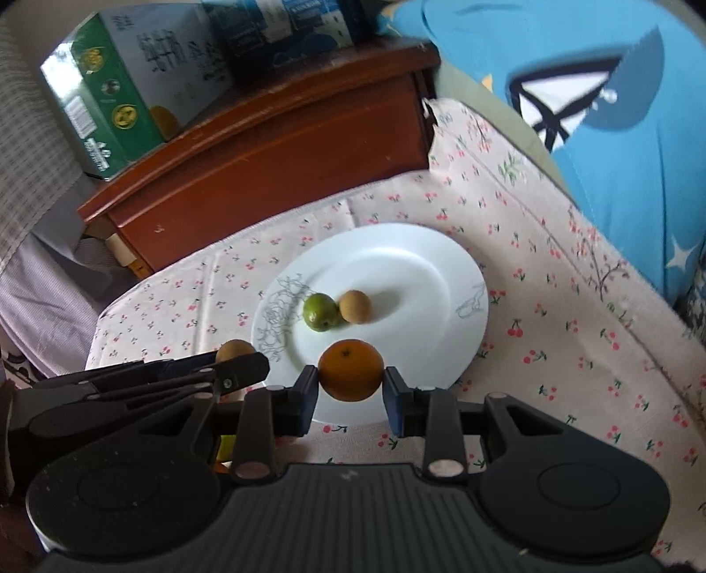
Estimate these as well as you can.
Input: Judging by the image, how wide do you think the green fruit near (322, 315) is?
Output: About 0.030 m.
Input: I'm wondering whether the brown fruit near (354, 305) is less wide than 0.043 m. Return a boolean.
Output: True
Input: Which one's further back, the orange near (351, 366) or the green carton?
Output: The green carton.
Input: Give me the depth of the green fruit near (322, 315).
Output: About 0.264 m.
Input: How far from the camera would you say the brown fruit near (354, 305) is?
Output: About 0.261 m.
